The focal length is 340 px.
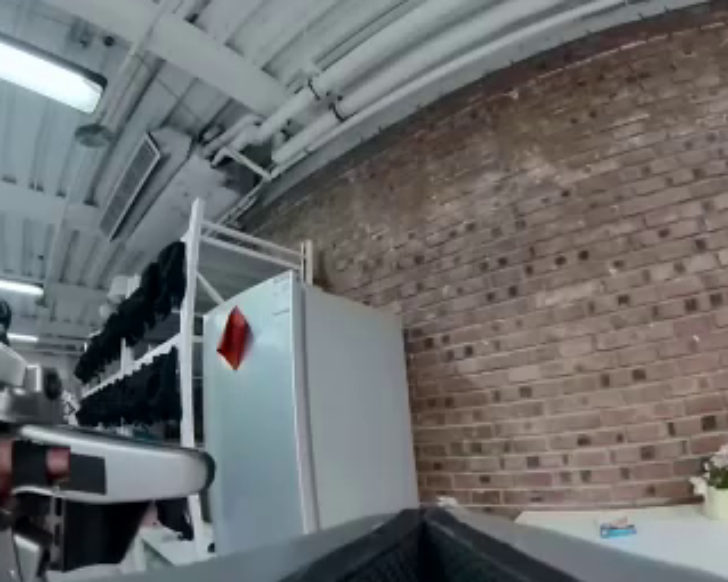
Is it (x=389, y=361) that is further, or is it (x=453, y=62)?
(x=453, y=62)

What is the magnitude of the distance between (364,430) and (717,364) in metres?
1.077

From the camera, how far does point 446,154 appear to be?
146.6 cm

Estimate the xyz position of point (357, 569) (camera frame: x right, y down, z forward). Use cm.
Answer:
(-0.3, 5.7, 5.8)

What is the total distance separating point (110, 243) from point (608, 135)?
353.2 centimetres

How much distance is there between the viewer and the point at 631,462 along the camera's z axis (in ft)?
2.420

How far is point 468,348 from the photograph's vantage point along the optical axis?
118.8cm

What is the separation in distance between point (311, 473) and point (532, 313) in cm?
84.8

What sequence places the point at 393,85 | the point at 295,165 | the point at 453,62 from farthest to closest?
the point at 295,165, the point at 393,85, the point at 453,62

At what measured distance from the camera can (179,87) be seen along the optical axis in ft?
6.070

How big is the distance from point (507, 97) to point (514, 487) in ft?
5.087

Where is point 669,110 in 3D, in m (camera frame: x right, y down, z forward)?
(1.019, -0.680, 0.866)

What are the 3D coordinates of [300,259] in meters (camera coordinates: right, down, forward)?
(-0.327, -0.165, 1.786)

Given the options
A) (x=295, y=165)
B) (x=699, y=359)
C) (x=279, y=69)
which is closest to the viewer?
(x=699, y=359)

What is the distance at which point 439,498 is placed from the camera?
1.114 meters

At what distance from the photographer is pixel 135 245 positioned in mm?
2710

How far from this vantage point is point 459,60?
4.268ft

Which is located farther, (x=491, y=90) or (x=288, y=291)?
(x=491, y=90)

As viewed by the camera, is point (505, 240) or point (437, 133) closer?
point (505, 240)

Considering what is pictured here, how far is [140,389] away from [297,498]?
0.830 metres

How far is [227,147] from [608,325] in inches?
80.08

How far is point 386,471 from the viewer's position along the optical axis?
1019mm

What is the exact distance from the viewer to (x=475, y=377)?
1.143 meters
